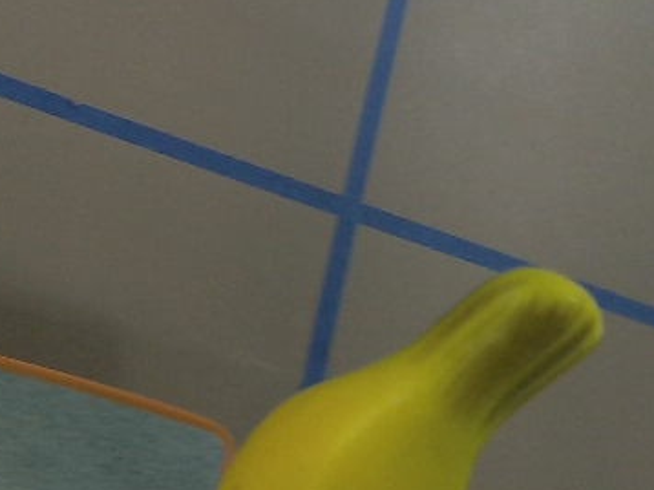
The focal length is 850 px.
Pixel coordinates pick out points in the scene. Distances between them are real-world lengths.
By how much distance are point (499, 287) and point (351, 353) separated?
240 mm

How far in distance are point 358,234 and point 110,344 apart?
0.409 ft

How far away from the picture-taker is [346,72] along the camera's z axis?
411 millimetres

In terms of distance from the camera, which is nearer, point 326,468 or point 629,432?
point 326,468

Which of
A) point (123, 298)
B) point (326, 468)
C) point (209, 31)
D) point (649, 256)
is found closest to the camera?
point (326, 468)

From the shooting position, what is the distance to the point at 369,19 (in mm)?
421

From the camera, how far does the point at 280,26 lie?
0.40 metres

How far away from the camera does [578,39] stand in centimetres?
46.4

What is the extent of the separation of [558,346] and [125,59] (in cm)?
27.7

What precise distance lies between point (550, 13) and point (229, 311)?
9.46 inches

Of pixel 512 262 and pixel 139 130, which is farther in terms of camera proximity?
pixel 512 262

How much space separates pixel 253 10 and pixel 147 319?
0.16 m

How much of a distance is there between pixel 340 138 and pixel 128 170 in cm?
10.3

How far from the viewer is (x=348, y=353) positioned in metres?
0.39

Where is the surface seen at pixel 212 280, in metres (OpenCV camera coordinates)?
(-0.050, 0.016, 0.370)

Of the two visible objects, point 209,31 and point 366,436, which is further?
point 209,31

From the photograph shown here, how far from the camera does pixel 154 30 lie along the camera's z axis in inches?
14.95

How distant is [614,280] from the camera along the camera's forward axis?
445 millimetres

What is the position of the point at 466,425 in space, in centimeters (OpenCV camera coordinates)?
(2.2, 2.9, 14.3)

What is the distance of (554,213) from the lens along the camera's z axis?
439mm

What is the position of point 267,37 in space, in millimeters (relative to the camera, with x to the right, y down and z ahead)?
(-28, -99, 400)

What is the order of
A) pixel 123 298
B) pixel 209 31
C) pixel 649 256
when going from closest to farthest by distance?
pixel 123 298, pixel 209 31, pixel 649 256

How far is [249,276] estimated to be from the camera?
37.6 cm
